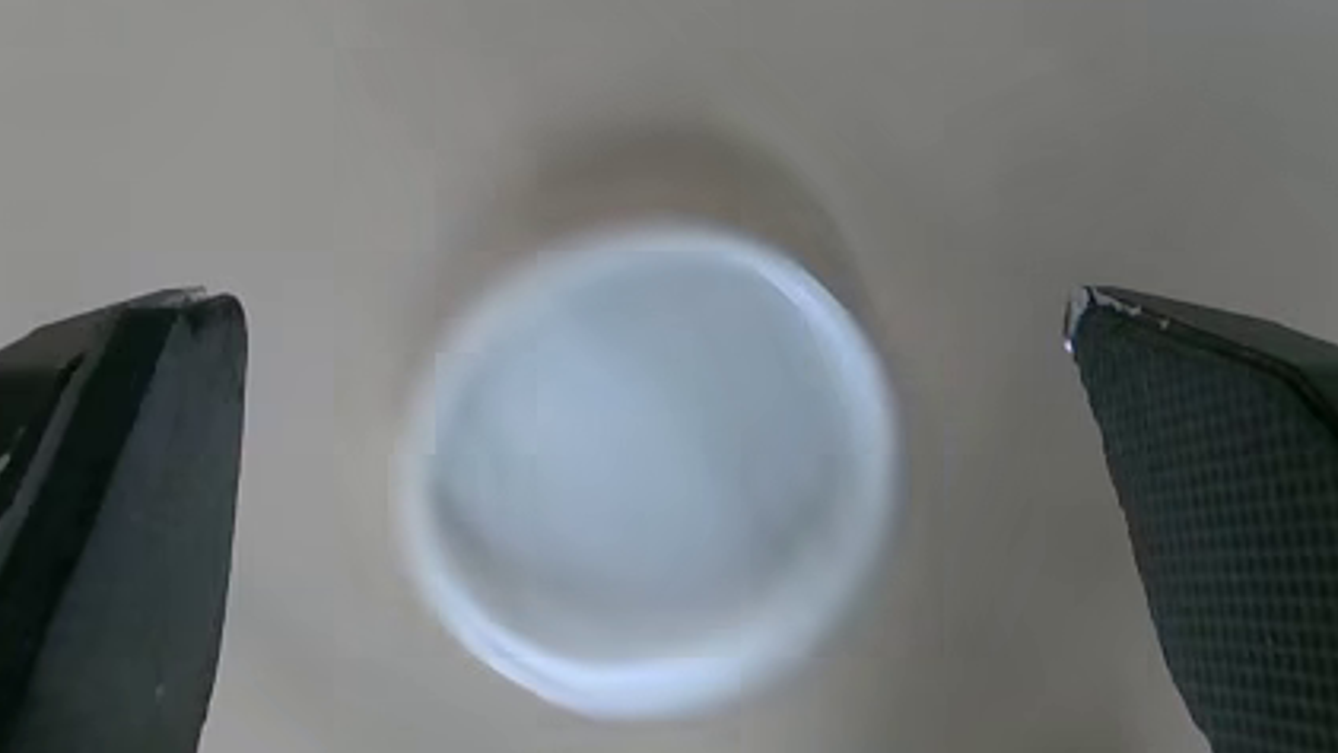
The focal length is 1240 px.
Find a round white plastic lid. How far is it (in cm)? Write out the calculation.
Position in the image: (649, 465)
Opposite edges: (521, 686), (779, 255)
Apparent span = sqrt((779 - 521)**2 + (686 - 255)**2) = 502 px
Actual span ~ 6.3 cm
Distance = focal length * actual span / apparent span = 1240 * 6.3 / 502 = 15.6 cm
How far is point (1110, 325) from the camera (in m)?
0.095
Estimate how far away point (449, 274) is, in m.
0.148
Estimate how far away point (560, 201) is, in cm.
15.0
